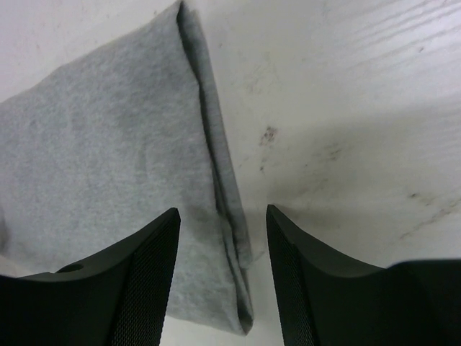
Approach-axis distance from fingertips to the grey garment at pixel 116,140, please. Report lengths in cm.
Approximately 6.7 cm
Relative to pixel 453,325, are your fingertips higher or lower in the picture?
Higher
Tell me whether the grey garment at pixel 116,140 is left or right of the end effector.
Left
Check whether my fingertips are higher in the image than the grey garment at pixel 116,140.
No
